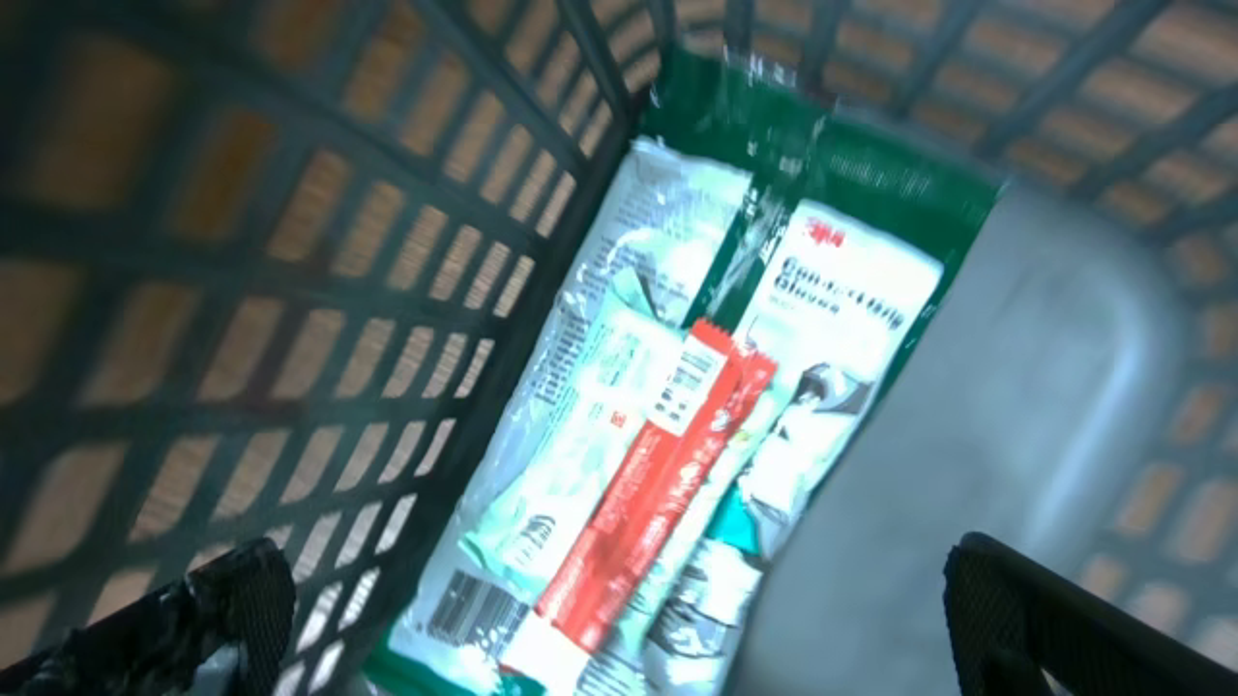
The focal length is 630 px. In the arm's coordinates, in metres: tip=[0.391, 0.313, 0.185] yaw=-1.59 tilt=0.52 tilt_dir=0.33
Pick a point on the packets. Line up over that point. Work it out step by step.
Packets: pixel (658, 445)
Going straight down, the gripper lands at: (685, 458)
Gap right in the picture: about -0.009 m
Gap up in the picture: about 0.005 m
Picture right, in the arm's axes = (cos(yaw), sin(yaw)) = (cos(-1.59), sin(-1.59)) = (-0.019, -1.000)
Picture up, in the arm's axes = (-sin(yaw), cos(yaw)) = (1.000, -0.019)
Move = gap right * picture right + gap up * picture up = -0.009 * (-0.019, -1.000) + 0.005 * (1.000, -0.019) = (0.005, 0.009) m
Goal = tip + move = (0.391, 0.313) + (0.005, 0.009) = (0.396, 0.322) m
Length of the move = sqrt(0.005^2 + 0.009^2) = 0.010 m
Lined up already (within 0.02 m)? 0.010 < 0.02, so yes
